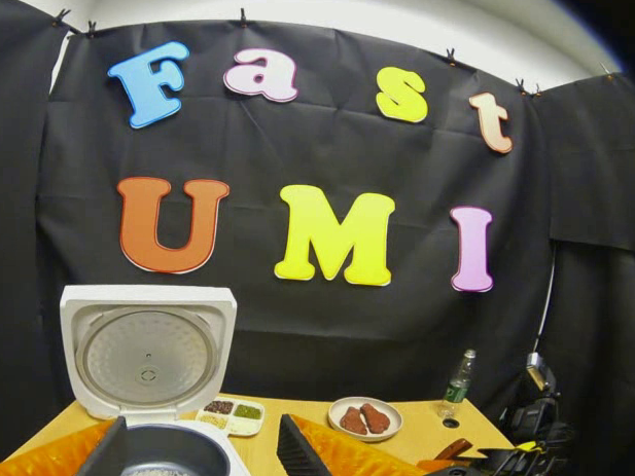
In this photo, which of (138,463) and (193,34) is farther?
(193,34)

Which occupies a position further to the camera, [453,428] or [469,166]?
[469,166]

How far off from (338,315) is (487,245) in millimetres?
544

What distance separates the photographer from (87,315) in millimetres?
305

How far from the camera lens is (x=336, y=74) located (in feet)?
3.078

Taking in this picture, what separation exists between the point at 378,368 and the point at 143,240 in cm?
80.5

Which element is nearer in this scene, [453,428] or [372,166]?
[453,428]

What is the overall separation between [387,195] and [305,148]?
279 mm

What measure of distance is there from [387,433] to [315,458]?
0.686m

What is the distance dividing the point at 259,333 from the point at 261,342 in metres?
0.031

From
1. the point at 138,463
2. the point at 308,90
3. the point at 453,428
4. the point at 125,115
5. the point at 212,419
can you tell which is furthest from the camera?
the point at 308,90

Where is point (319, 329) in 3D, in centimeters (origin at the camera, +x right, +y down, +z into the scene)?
(1.4, 28.7, 89.4)

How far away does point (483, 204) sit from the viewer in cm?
96.2

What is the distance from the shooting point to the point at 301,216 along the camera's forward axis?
2.964ft

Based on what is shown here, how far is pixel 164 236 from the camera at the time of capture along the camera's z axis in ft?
2.645

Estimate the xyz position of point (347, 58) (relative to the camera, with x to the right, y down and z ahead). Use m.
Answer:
(0.153, -0.675, 0.949)

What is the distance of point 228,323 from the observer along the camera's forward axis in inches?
16.86

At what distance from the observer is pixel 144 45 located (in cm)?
80.0

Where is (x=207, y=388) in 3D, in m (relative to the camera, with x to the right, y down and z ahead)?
(-0.159, 0.264, 0.437)

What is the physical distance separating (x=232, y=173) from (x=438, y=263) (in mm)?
664

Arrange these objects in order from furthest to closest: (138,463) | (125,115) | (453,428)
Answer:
1. (125,115)
2. (453,428)
3. (138,463)

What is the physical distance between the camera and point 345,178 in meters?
0.933

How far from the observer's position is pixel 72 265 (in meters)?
0.715
